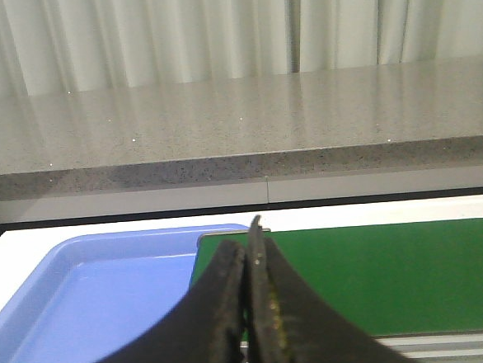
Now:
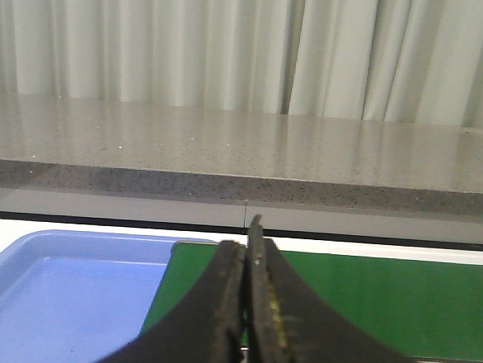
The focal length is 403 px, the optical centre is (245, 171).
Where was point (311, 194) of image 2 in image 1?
[332, 160]
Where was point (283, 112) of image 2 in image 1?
[294, 71]
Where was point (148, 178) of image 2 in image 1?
[165, 169]
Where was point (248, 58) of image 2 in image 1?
[249, 20]
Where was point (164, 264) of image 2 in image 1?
[194, 254]
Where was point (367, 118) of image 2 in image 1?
[383, 62]
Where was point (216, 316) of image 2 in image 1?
on the gripper
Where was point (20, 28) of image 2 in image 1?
[16, 29]
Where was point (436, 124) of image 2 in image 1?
[458, 56]
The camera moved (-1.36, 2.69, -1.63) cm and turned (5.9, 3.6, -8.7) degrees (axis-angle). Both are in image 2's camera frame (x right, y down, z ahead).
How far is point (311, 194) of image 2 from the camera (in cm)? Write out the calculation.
Match in image 1: (332, 160)
Lens distortion: small
Without the rotation = (332, 160) rotated by (-5.9, -3.6, 8.7) degrees = (304, 213)
Shift in y = 213 − 194 = 19 px
Pixels from centre = 213 − 171 = 42 px
Depth = (focal length × move down − pixels from centre × move ahead) ÷ shift = (403 × 2.69 − 42 × (-1.63)) ÷ 19 = (1084.07 − (-68.46)) ÷ 19 = 1152.53 ÷ 19 = 60.7 cm
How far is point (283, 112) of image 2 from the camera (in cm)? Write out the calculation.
Match in image 1: (294, 71)
Lens distortion: small
Without the rotation = (294, 71) rotated by (-5.9, -3.6, 8.7) degrees = (279, 121)
Shift in y = 121 − 112 = 9 px, too small to triangulate
Estimated depth ≈ 118.4 cm
